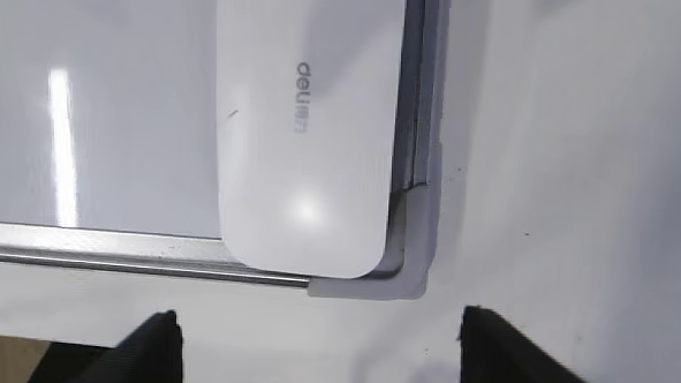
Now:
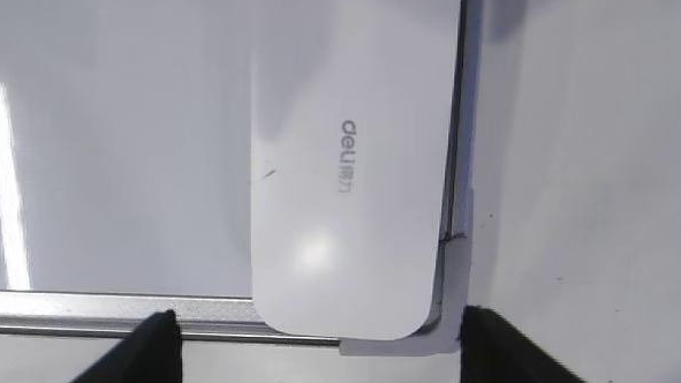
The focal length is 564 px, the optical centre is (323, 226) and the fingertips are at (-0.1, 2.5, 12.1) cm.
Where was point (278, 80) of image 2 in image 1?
[238, 24]
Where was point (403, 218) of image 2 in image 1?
[356, 157]
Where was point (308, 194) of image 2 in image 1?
[267, 134]
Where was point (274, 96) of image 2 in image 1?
[235, 39]
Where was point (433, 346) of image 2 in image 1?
[395, 291]
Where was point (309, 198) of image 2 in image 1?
[268, 138]
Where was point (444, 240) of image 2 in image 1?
[406, 188]
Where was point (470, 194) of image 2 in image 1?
[438, 147]
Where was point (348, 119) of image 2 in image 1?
[302, 61]
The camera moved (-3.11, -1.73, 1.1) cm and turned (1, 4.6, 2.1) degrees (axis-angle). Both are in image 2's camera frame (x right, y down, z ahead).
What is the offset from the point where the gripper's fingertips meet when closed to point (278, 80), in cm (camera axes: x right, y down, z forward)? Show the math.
Match in image 1: (238, 24)
Lens distortion: small
Corrected for the turn = (238, 24) rotated by (-1, -4.6, -2.1) degrees = (184, 36)
Parallax in x = 184 - 278 = -94 px
Pixels from centre = 184 - 323 = -139 px
Depth = (focal length · move right - pixels from centre · move ahead) / parallax = (564 · (-3.11) - (-139) · 1.1) / (-94) = (-1754.04 - (-152.9)) / (-94) = -1601.14 / (-94) = 17.0 cm
Right of the camera = (x - centre x) · depth / focal length = (278 - 323) · 17.0 / 564 = -1.4 cm
Down from the camera = (y - centre y) · depth / focal length = (80 - 226) · 17.0 / 564 = -4.4 cm
Offset = (right, down, depth) - fingertips = (-1.4, -4.4, 17.0) - (-0.1, 2.5, 12.1) = (-1.3, -6.9, 4.9) cm
Between the fingers? no
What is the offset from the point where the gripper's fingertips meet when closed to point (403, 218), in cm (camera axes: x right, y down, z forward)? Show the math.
Match in image 1: (356, 157)
Lens distortion: small
Corrected for the turn = (356, 157) rotated by (-1, -4.6, -2.1) degrees = (308, 167)
Parallax in x = 308 - 403 = -95 px
Pixels from centre = 308 - 323 = -15 px
Depth = (focal length · move right - pixels from centre · move ahead) / parallax = (564 · (-3.11) - (-15) · 1.1) / (-95) = (-1754.04 - (-16.5)) / (-95) = -1737.54 / (-95) = 18.3 cm
Right of the camera = (x - centre x) · depth / focal length = (403 - 323) · 18.3 / 564 = 2.6 cm
Down from the camera = (y - centre y) · depth / focal length = (218 - 226) · 18.3 / 564 = -0.3 cm
Offset = (right, down, depth) - fingertips = (2.6, -0.3, 18.3) - (-0.1, 2.5, 12.1) = (2.7, -2.8, 6.2) cm
Between the fingers? no
